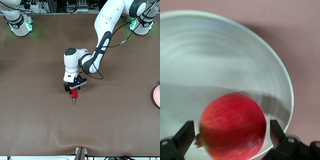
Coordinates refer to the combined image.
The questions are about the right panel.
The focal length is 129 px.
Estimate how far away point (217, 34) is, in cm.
14.4
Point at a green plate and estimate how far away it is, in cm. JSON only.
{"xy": [173, 59], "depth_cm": 16.3}
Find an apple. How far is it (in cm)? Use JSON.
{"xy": [233, 126], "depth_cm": 12.5}
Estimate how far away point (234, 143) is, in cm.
12.3
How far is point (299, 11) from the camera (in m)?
0.137
